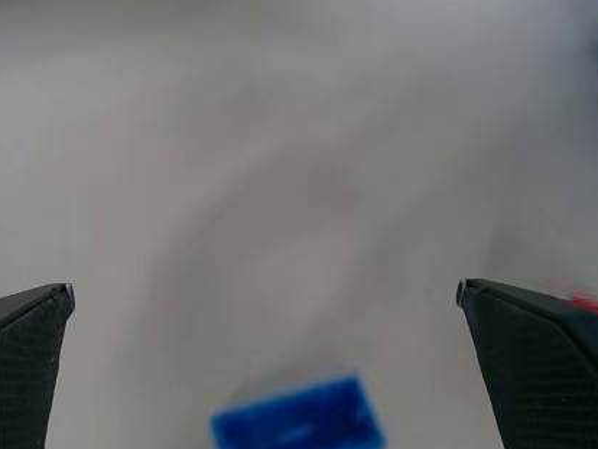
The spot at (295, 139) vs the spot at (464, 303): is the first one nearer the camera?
No
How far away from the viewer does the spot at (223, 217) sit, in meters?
0.185
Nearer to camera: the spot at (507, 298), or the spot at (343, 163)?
spot at (507, 298)
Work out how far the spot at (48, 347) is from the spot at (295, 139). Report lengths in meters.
0.139
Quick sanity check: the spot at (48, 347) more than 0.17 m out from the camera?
No
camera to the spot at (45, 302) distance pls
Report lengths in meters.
0.087
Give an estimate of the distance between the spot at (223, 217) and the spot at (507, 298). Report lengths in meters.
0.110
